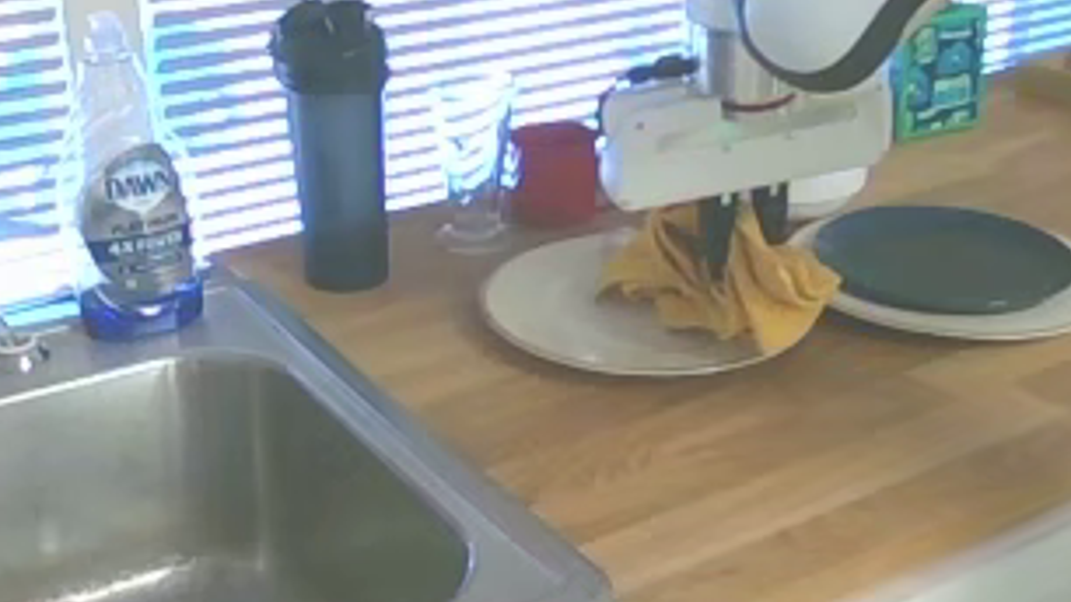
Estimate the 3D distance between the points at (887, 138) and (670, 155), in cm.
15.5
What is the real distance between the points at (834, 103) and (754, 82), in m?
0.08
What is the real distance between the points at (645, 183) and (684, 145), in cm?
3.6
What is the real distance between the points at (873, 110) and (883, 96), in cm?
1.3
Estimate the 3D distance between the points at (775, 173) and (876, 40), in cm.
22.4
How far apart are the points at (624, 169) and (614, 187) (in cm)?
1.5
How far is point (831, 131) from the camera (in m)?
0.94
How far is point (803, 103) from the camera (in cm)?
92.4
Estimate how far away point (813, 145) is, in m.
0.94
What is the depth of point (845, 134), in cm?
94.4
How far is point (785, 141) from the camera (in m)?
0.94
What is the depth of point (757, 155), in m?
0.94
